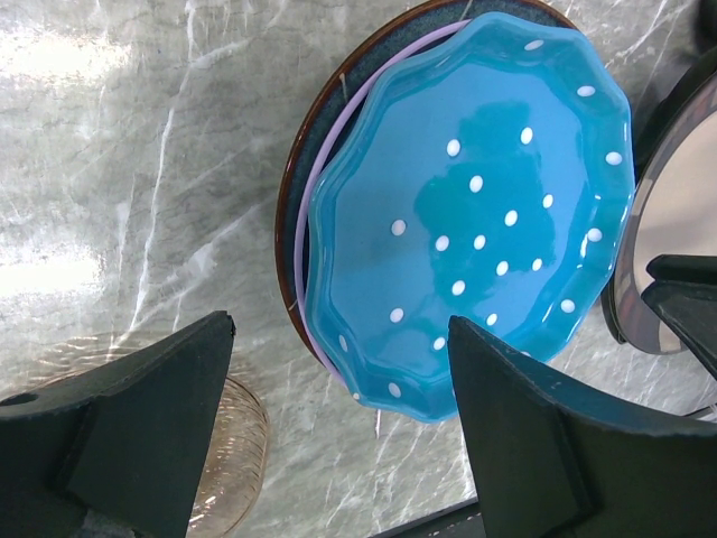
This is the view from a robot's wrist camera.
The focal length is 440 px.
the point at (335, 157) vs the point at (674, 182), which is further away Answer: the point at (674, 182)
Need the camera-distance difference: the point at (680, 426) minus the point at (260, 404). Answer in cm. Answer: -22.1 cm
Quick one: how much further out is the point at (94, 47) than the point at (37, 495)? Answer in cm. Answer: 12.0 cm
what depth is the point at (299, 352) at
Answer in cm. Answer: 27.7 cm
